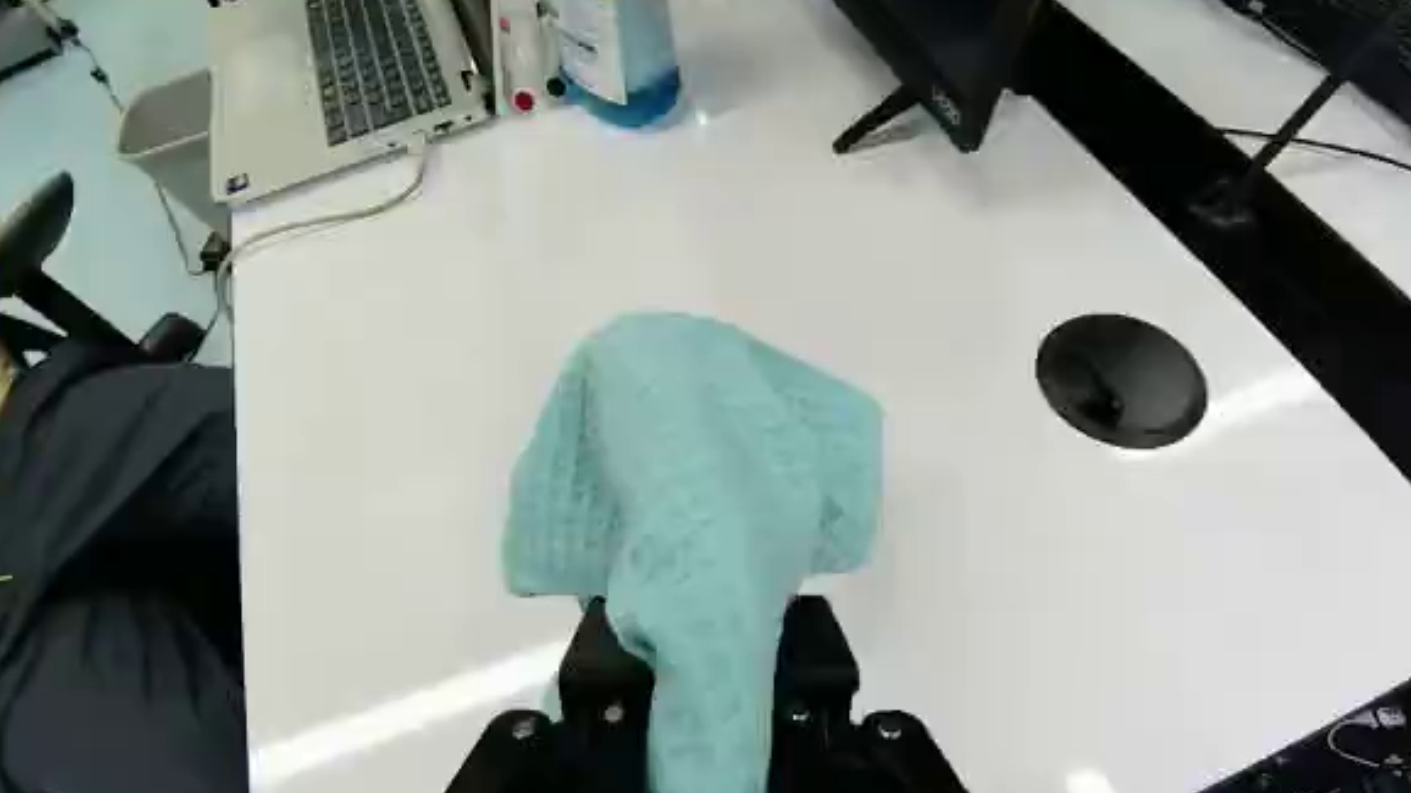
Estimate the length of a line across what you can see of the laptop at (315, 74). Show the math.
Actual size ≈ 22.9 cm
Edge pixels: (212, 110), (464, 24)
Size in pixels = sqrt((464 - 212)^2 + (110 - 24)^2) = 266 px
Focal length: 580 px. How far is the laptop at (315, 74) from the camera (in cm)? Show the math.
Distance = focal length * actual size / size in pixels = 580 * 22.9 / 266 = 49.9 cm
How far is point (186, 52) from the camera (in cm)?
201.3
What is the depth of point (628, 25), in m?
0.390
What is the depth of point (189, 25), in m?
2.094
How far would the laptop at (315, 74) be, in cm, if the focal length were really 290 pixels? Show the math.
Distance = focal length * actual size / size in pixels = 290 * 22.9 / 266 = 25.0 cm
